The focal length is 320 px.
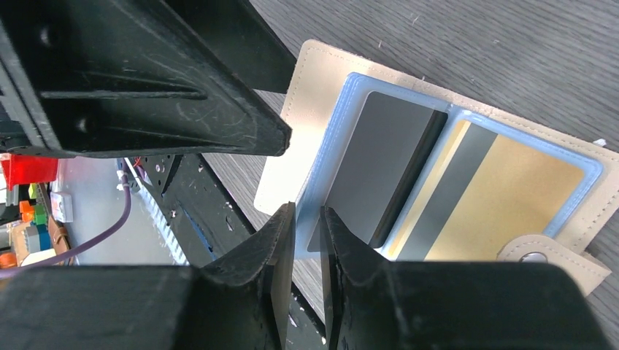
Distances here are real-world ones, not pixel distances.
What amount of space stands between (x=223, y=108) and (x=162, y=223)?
0.310 m

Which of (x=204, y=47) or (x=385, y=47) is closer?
(x=204, y=47)

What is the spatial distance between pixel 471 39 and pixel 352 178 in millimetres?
90

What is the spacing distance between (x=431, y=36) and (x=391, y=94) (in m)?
0.057

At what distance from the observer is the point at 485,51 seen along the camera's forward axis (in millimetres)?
149

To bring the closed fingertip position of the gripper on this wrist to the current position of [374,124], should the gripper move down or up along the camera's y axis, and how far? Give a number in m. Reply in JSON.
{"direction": "up", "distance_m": 0.039}

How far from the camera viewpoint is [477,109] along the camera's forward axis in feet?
0.498

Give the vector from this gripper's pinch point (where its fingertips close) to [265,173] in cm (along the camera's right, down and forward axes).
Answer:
(-2.4, -1.8, 3.5)

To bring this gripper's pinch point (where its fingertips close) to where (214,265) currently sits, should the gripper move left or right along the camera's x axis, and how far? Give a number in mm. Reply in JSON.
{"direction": "left", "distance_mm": 21}

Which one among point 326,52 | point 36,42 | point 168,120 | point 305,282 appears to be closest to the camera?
point 36,42

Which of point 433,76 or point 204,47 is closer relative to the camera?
point 204,47

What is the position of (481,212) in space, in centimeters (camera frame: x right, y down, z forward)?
(8.0, 1.7, 14.8)

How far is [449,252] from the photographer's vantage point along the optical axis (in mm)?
159

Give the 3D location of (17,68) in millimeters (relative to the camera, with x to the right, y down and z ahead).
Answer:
(-86, -31, 91)

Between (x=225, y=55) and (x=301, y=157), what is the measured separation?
0.208ft

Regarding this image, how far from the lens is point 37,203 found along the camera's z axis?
781mm

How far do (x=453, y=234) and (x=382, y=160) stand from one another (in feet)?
0.175

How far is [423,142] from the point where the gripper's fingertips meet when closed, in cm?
6.7

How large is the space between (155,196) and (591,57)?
0.400m

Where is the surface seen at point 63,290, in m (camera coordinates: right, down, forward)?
(-0.026, 0.012, 0.033)

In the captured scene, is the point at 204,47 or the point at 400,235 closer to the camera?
the point at 204,47

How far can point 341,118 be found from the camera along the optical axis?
5.06 inches

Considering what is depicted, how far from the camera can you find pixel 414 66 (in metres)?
0.171

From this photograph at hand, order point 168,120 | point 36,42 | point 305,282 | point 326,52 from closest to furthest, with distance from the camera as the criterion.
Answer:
1. point 36,42
2. point 168,120
3. point 326,52
4. point 305,282

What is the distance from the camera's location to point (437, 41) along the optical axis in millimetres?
163

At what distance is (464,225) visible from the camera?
0.153 metres

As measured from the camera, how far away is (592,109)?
0.127m
